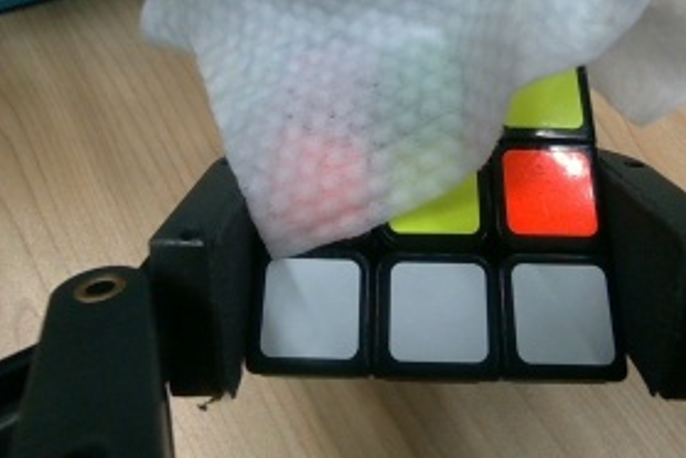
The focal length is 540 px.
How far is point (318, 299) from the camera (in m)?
0.08
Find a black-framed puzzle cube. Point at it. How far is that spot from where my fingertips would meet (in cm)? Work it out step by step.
Where the fingertips would meet: pixel (412, 193), depth ~ 11.2 cm
Black-framed puzzle cube: pixel (436, 311), depth ~ 8.1 cm
Ahead = object depth - fingertip depth = 8.1 - 11.2 = -3.1 cm
Right of the fingertips ~ 0.1 cm
Down from the fingertips ~ 1.6 cm
Total distance = sqrt(ahead**2 + right**2 + down**2) = sqrt((-3.1)**2 + 0.1**2 + 1.6**2) = 3.5 cm
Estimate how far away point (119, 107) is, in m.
0.20
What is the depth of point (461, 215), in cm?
8.6
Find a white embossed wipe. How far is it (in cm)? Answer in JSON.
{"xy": [367, 89], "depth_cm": 9.4}
